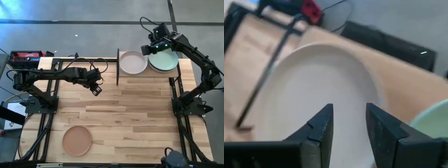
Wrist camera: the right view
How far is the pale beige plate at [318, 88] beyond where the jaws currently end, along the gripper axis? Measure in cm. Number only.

10.6

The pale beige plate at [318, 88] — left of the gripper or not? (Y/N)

Y

